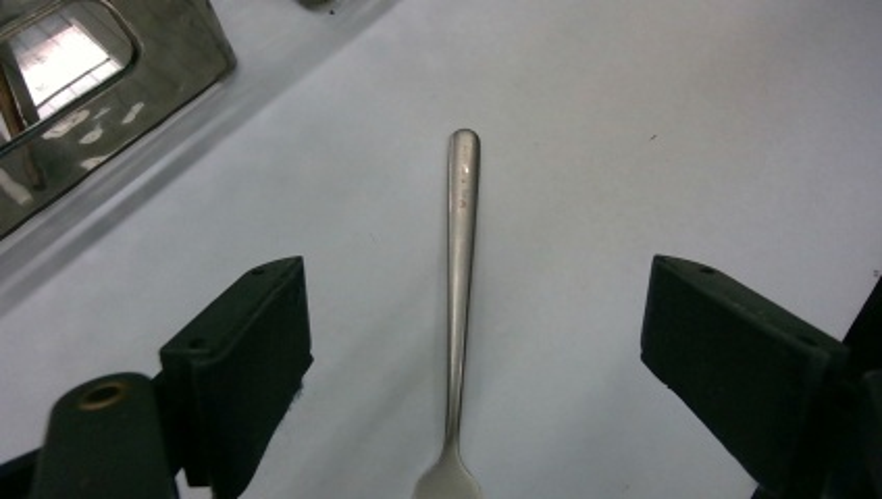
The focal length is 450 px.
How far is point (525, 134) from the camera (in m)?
0.199
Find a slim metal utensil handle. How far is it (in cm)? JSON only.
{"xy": [464, 161], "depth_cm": 19.3}
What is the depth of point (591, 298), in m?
0.177
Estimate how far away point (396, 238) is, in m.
0.181
